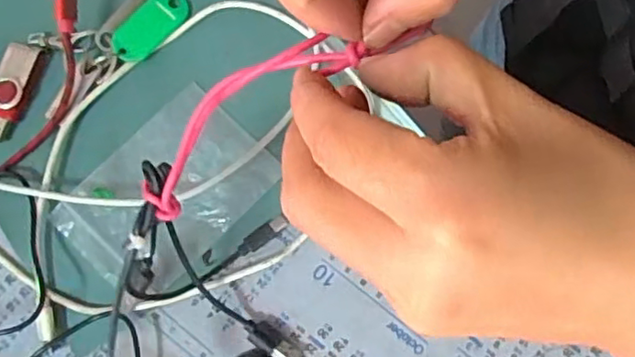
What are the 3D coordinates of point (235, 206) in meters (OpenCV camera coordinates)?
(-0.042, 0.014, 0.321)

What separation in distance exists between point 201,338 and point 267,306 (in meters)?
0.04

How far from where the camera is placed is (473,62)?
166 mm

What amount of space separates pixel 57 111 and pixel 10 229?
0.212 ft

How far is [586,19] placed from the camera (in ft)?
1.00

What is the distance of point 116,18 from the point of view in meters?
0.34

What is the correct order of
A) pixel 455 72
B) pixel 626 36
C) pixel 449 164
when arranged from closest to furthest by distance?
pixel 449 164 < pixel 455 72 < pixel 626 36

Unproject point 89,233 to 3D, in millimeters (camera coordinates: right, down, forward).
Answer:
(-115, 28, 318)

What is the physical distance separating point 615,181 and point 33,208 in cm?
27.9

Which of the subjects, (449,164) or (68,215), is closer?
(449,164)

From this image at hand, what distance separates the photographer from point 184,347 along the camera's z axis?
314mm

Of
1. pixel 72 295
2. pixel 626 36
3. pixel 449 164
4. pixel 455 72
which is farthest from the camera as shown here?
pixel 72 295

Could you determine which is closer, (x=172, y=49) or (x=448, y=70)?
(x=448, y=70)

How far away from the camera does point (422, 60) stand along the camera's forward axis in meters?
0.17

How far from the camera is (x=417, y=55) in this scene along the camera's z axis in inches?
6.65

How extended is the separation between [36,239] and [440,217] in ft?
0.84

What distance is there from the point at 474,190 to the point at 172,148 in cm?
22.1

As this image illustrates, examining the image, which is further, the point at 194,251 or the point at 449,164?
the point at 194,251

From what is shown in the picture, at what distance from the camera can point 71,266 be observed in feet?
1.05

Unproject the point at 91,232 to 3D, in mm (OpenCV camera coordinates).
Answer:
(-114, 27, 318)

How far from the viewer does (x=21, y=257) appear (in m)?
0.32

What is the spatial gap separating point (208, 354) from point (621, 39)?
0.825 feet

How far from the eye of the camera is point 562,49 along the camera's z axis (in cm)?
32.2
